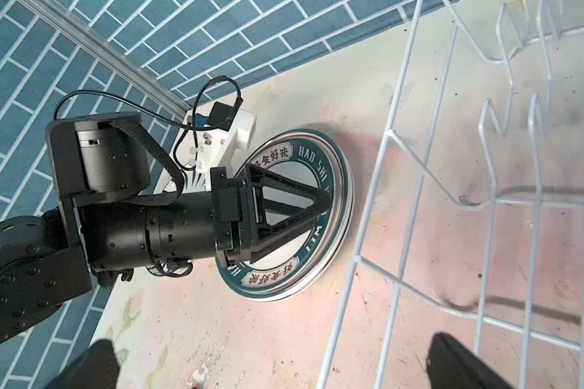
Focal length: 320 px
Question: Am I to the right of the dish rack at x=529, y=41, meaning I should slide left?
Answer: No.

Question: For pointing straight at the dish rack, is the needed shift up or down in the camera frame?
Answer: Up.

